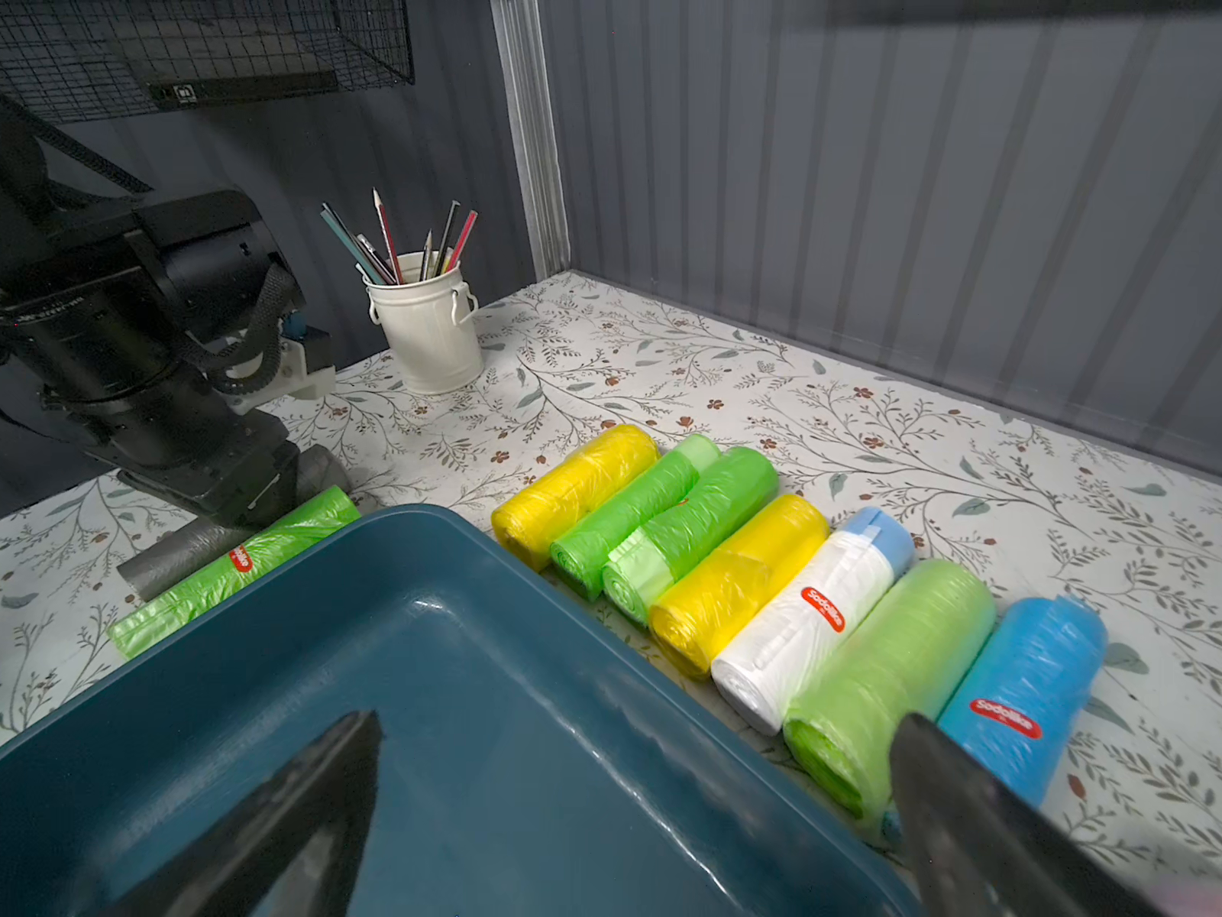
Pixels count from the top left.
Guess the length of the white roll at [765, 666]. Roughly is fine. Answer: 14 centimeters
What is the Euclidean distance between the white roll at [765, 666] and the bright green roll at [669, 545]? Roughly is fine. Answer: 9 centimeters
How far does the white roll at [765, 666] lie from the point of view of this shot? Roughly is fine. Answer: 26 centimeters
